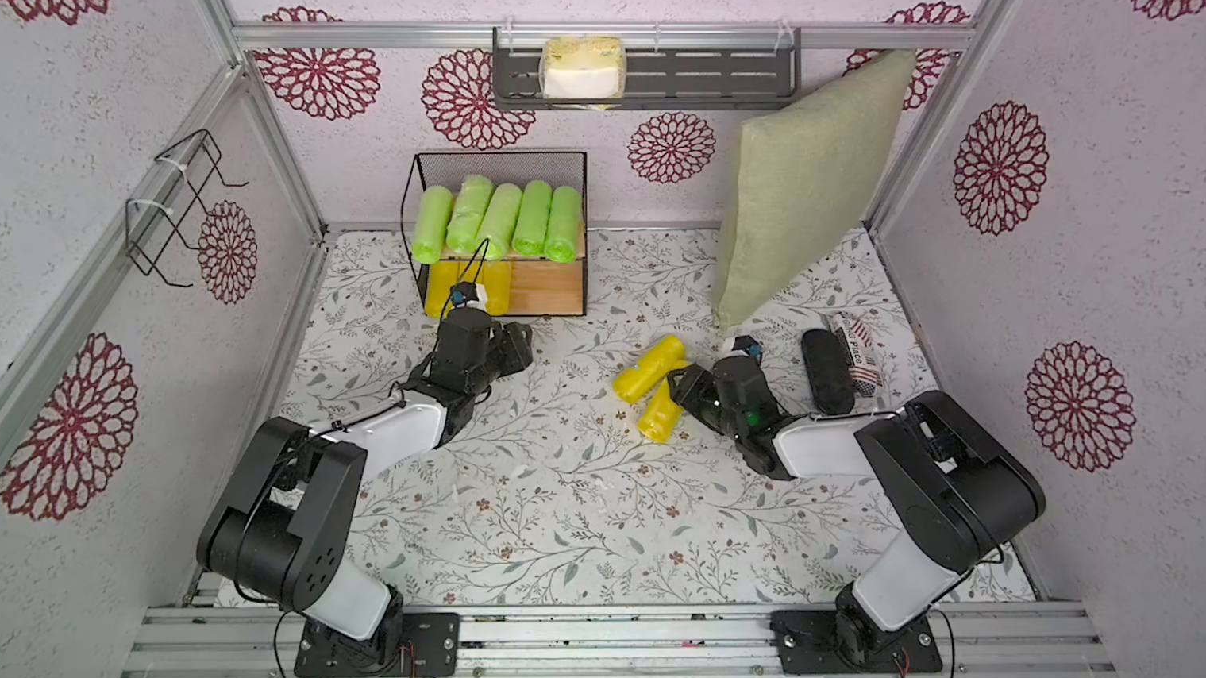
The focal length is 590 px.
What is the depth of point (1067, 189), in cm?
80.7
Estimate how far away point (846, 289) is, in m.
1.131
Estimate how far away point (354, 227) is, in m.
1.260
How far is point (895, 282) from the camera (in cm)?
121.0
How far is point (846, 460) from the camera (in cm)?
59.4
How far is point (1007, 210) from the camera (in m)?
0.924
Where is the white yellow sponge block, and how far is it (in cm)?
(576, 69), 92.6 cm
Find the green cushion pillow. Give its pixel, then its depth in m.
(803, 172), 0.862 m
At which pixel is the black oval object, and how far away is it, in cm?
(828, 367), 99.8 cm
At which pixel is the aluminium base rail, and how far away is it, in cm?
(159, 644), 76.5 cm
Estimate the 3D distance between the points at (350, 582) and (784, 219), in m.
0.742
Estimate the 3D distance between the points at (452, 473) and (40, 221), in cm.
59.1
